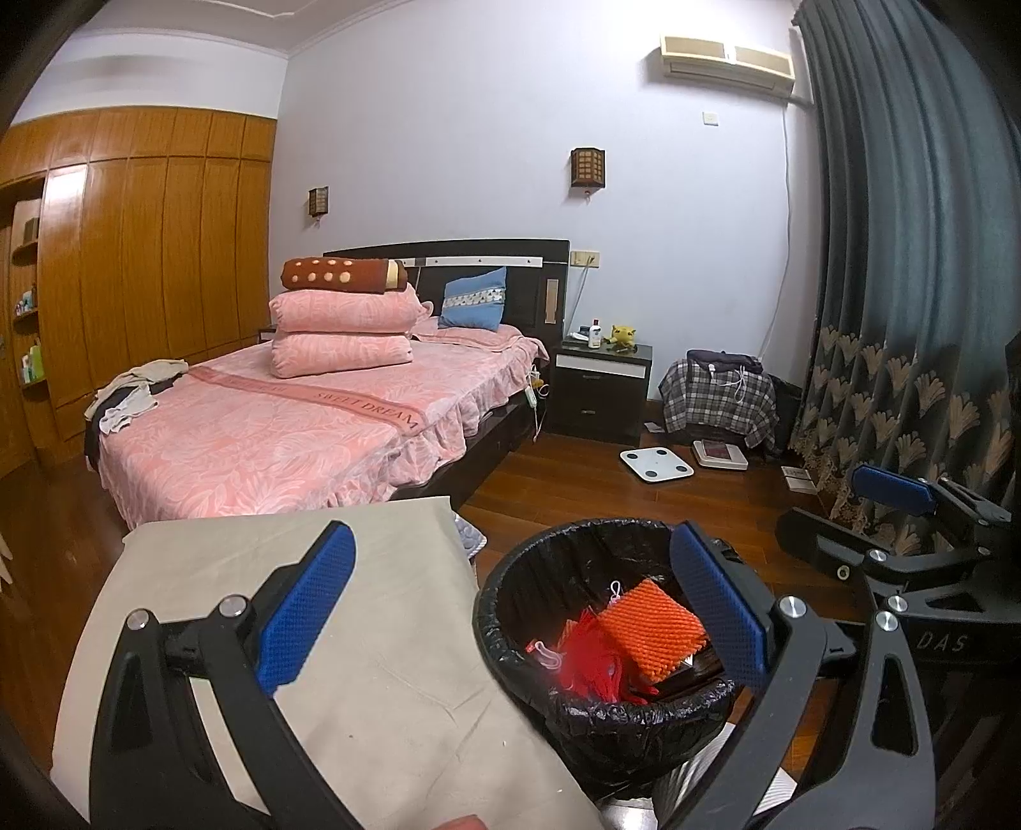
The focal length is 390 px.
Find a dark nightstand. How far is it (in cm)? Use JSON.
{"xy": [597, 387], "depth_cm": 193.8}
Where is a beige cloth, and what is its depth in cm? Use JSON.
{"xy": [395, 707], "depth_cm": 28.1}
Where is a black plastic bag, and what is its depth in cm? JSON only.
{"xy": [614, 747], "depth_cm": 24.9}
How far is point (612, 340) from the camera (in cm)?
208.3
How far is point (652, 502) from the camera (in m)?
1.509
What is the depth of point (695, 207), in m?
1.794
